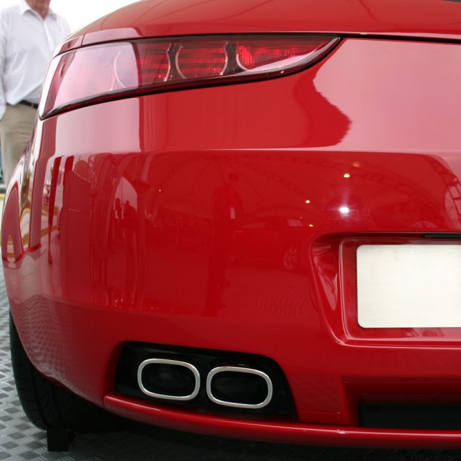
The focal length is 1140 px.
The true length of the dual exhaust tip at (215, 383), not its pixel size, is nineteen centimetres.
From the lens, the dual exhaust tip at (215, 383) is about one hundred sixty centimetres away.
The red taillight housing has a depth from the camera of one hundred sixty-three centimetres.
